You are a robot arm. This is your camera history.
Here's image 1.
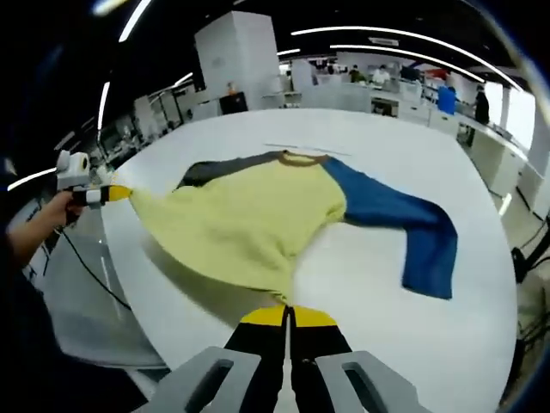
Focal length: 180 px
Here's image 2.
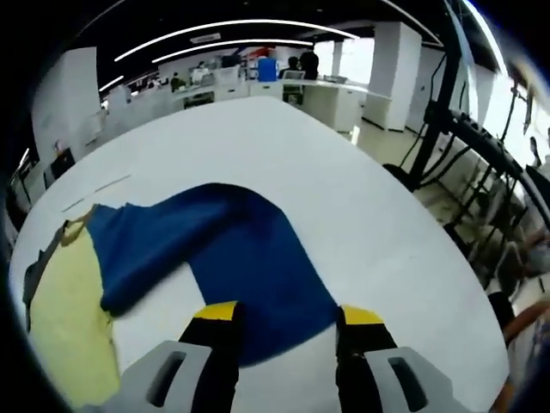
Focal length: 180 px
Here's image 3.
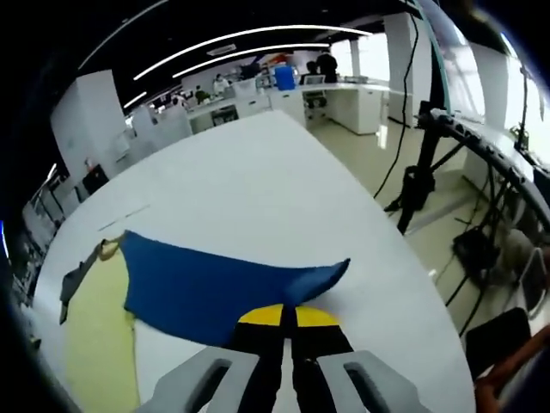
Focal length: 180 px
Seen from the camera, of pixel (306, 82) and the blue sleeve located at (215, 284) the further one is pixel (306, 82).
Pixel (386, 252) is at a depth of 20.0 cm.
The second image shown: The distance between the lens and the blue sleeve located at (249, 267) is 14.4 cm.
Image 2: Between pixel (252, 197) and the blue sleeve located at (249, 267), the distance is 6.6 cm.
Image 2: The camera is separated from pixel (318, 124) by 41.4 cm.
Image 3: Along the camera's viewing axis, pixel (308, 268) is 20.4 cm out.
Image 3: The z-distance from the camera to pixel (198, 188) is 38.0 cm.
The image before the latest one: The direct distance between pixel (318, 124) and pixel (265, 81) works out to 205.4 cm.
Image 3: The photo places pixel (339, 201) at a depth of 27.7 cm.
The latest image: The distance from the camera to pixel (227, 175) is 40.1 cm.
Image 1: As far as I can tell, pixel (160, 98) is 356.9 cm from the camera.
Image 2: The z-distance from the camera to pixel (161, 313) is 11.1 cm.
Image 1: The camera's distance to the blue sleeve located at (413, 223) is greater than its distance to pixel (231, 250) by 5.3 cm.
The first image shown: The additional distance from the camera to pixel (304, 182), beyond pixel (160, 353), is 20.8 cm.
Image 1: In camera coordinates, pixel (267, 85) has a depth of 213.9 cm.
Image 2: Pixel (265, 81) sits 177.9 cm from the camera.
